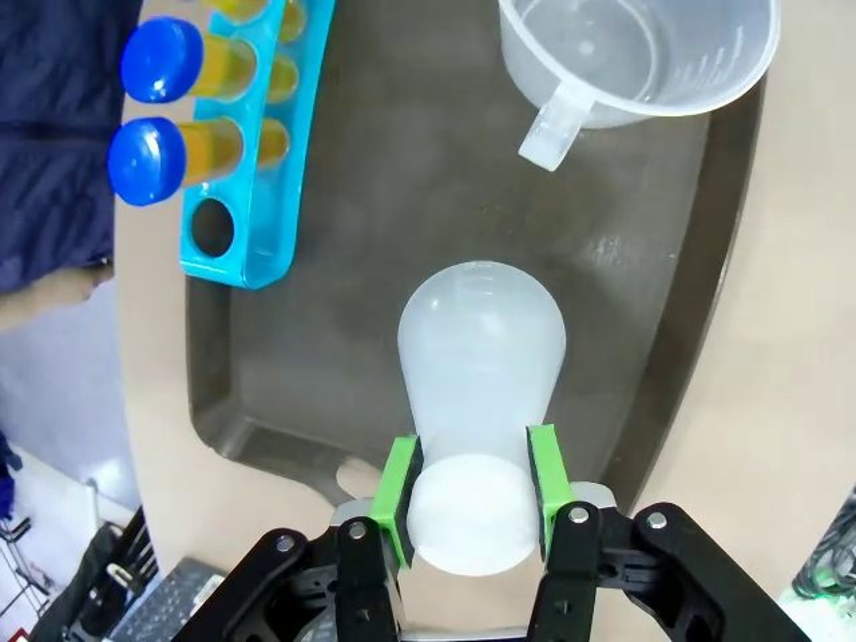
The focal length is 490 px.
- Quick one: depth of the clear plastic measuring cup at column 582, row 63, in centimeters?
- I'd estimate 21.4 centimeters.
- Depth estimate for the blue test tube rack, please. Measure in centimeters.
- The depth is 22.5 centimeters.
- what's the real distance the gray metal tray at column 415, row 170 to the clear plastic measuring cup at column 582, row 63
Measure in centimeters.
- Straight line: 10.5 centimeters.
